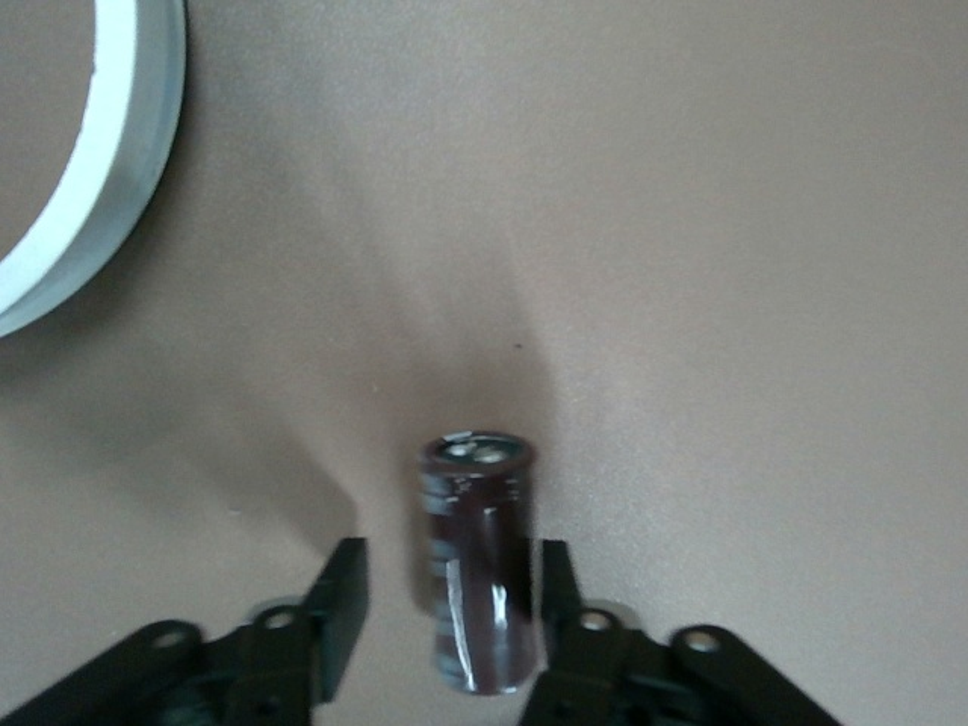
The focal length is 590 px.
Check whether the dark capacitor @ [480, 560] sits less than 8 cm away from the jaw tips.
Yes.
